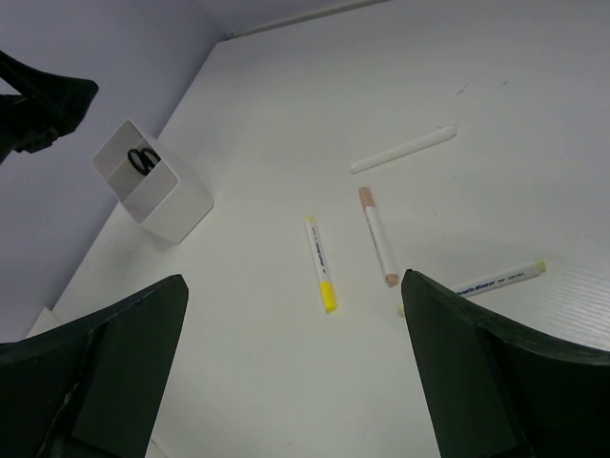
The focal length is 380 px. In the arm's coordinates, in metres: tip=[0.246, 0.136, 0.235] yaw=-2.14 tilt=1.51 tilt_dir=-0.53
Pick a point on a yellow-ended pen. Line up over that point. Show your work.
Yellow-ended pen: pixel (327, 290)
Spot straight below the gripper: (444, 388)
Offset right in the image: about -0.096 m
Offset up in the image: about 0.107 m
Image right, in the arm's axes = (cos(yaw), sin(yaw)) = (cos(-2.14), sin(-2.14)) = (-0.539, -0.842)
Image up, in the arm's axes = (-sin(yaw), cos(yaw)) = (0.842, -0.539)
Move = offset right * image right + offset up * image up = -0.096 * (-0.539, -0.842) + 0.107 * (0.842, -0.539) = (0.142, 0.023) m
Target = tip + move = (0.246, 0.136) + (0.142, 0.023) = (0.388, 0.159) m
Length of the move = sqrt(0.142^2 + 0.023^2) = 0.144 m
Lined up already (within 0.02 m)? 0.144 >= 0.02, so no
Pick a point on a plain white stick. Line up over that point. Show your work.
Plain white stick: pixel (443, 134)
Spot straight below the gripper: (444, 388)
Offset right in the image: about 0.058 m
Offset up in the image: about 0.244 m
Image right, in the arm's axes = (cos(yaw), sin(yaw)) = (cos(-2.14), sin(-2.14)) = (-0.539, -0.842)
Image up, in the arm's axes = (-sin(yaw), cos(yaw)) = (0.842, -0.539)
Move = offset right * image right + offset up * image up = 0.058 * (-0.539, -0.842) + 0.244 * (0.842, -0.539) = (0.174, -0.180) m
Target = tip + move = (0.246, 0.136) + (0.174, -0.180) = (0.420, -0.044) m
Length of the move = sqrt(0.174^2 + (-0.180)^2) = 0.250 m
Lined up already (within 0.02 m)? 0.250 >= 0.02, so no
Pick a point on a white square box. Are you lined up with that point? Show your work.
White square box: pixel (166, 200)
Spot straight below the gripper: (444, 388)
Offset right in the image: about -0.309 m
Offset up in the image: about 0.277 m
Image right, in the arm's axes = (cos(yaw), sin(yaw)) = (cos(-2.14), sin(-2.14)) = (-0.539, -0.842)
Image up, in the arm's axes = (-sin(yaw), cos(yaw)) = (0.842, -0.539)
Move = offset right * image right + offset up * image up = -0.309 * (-0.539, -0.842) + 0.277 * (0.842, -0.539) = (0.400, 0.111) m
Target = tip + move = (0.246, 0.136) + (0.400, 0.111) = (0.646, 0.247) m
Length of the move = sqrt(0.400^2 + 0.111^2) = 0.415 m
Lined up (within 0.02 m)? 0.415 >= 0.02, so no
